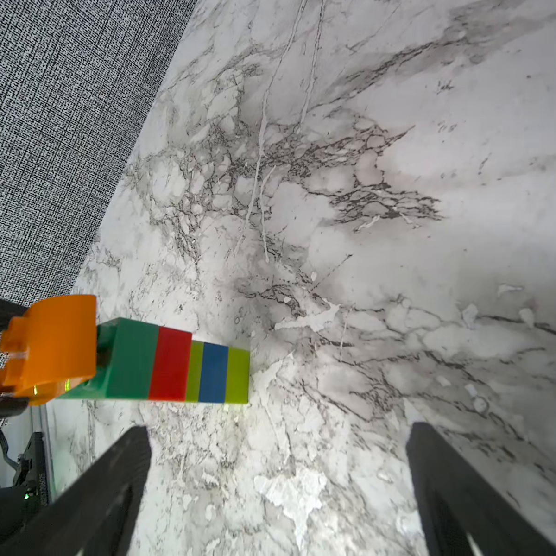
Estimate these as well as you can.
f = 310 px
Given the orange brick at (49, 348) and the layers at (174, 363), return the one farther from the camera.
The layers is the more distant one.
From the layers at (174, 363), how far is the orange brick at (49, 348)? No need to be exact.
It's about 5 cm.
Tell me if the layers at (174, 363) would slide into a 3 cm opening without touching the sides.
yep
